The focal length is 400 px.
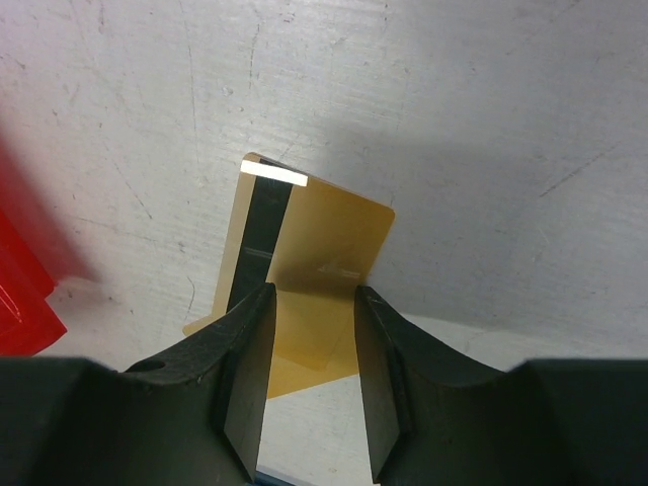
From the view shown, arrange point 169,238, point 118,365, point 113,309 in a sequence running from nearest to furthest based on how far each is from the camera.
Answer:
point 169,238
point 113,309
point 118,365

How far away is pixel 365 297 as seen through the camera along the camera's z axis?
126mm

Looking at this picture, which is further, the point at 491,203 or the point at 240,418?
the point at 491,203

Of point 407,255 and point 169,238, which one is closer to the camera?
point 407,255

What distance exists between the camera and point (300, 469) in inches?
8.84

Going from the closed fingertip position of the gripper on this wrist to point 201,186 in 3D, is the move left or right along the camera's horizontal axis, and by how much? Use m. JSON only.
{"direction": "left", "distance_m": 0.040}

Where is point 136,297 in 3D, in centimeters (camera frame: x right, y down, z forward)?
(-8.5, 2.5, 18.1)

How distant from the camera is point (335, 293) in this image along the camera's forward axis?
0.152 meters

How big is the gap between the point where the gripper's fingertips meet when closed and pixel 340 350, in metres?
0.034

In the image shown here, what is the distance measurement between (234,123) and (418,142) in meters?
0.058

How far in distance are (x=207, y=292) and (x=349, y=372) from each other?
7.0 centimetres

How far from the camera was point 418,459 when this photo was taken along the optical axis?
0.065 metres

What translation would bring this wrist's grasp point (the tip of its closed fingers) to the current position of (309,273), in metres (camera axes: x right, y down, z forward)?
(-0.002, -0.007, 0.001)

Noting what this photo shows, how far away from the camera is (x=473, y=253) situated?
0.130 metres

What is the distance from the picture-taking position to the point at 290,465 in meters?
0.225

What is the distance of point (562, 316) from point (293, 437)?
0.146m

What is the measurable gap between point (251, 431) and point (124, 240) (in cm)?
10.4

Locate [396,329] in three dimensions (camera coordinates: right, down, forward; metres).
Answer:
(0.018, 0.021, 0.097)

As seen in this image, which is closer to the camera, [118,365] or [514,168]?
[514,168]

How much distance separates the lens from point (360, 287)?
138 mm

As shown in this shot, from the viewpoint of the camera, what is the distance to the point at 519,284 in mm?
132

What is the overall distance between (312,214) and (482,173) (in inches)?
2.17

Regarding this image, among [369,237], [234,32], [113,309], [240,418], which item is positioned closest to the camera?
[240,418]

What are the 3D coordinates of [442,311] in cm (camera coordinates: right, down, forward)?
(4.4, 2.5, 14.5)

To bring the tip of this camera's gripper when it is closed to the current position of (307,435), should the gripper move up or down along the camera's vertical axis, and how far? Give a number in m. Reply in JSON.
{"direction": "down", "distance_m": 0.082}

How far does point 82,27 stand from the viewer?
122 millimetres

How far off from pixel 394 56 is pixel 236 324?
0.267 feet
